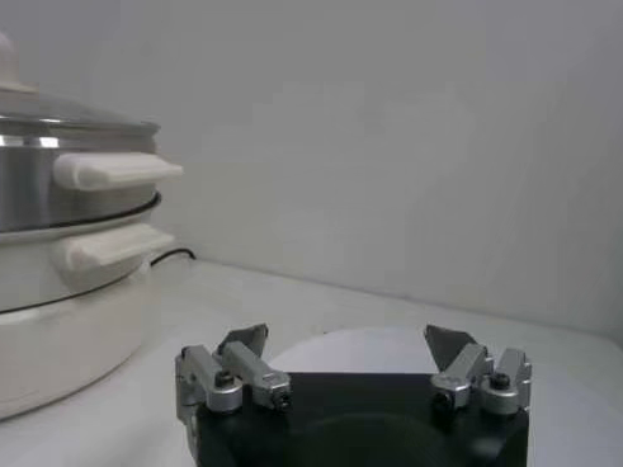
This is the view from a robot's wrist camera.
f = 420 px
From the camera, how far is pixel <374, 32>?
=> Roughly 21.7 inches.
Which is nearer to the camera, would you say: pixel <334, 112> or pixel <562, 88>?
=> Pixel <562, 88>.
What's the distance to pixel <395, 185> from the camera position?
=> Roughly 22.9 inches.
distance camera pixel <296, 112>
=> Roughly 23.9 inches.
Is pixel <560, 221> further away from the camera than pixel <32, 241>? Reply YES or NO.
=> YES.
